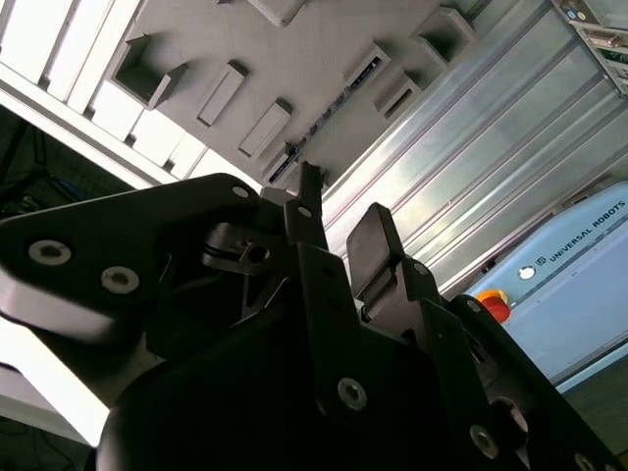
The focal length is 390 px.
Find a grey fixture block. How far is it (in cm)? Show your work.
Pixel: (232, 76)
Edges: (200, 121), (238, 66)
Apparent size = sqrt((238 - 200)^2 + (121 - 66)^2) = 67 px
True size ≈ 5.7 cm
Distance = focal length * true size / apparent size = 390 * 5.7 / 67 = 33.2 cm
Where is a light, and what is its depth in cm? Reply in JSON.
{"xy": [526, 272], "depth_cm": 38.9}
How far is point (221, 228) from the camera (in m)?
0.101
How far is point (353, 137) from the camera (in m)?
0.346
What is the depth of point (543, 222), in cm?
39.7
